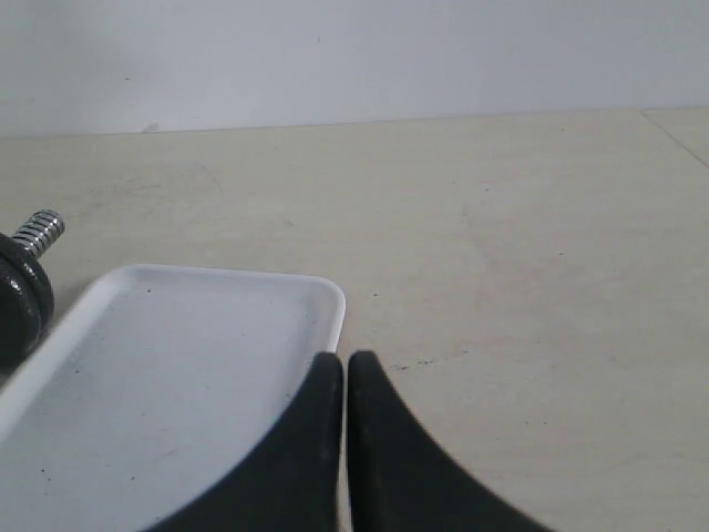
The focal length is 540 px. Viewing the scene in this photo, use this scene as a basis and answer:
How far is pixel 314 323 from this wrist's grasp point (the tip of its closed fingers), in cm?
26.3

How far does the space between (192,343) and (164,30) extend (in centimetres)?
38.4

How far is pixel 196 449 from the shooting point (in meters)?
0.302

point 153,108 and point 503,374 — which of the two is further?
point 153,108

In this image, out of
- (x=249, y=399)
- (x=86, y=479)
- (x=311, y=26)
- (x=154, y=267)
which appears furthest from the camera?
(x=311, y=26)

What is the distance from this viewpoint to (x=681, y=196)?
0.492 meters

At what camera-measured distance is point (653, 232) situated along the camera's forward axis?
44.9cm

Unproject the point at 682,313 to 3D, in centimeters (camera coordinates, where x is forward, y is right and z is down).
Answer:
(37.2, 22.3, 4.8)

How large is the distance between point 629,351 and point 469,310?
0.102 m

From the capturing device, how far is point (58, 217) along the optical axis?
1.406ft

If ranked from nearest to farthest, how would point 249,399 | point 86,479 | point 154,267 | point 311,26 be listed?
point 86,479 < point 249,399 < point 154,267 < point 311,26

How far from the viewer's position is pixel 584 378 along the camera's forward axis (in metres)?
0.330

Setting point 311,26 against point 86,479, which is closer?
point 86,479

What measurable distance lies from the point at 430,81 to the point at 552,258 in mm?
295

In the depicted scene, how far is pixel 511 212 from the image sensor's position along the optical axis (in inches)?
19.08

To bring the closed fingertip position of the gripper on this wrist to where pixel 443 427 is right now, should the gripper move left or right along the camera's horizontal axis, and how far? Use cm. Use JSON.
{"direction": "right", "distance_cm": 5.2}

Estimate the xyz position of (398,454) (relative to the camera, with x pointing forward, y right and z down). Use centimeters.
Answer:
(7.7, 0.6, 3.0)

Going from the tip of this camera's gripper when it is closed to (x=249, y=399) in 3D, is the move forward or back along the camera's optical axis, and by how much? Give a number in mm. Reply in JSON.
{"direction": "forward", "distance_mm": 209}

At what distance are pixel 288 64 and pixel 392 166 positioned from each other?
6.87 inches

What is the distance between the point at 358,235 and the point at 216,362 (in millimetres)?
169

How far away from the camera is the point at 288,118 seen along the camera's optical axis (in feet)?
2.166

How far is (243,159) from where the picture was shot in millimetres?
602

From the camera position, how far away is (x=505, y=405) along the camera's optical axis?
31.7cm

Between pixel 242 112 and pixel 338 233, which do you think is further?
pixel 242 112

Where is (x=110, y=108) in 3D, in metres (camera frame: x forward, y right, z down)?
(0.649, -0.285, -0.158)

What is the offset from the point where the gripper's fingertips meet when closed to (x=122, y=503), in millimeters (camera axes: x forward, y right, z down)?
(159, -116, 100)

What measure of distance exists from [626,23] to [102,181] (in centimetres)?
58.4
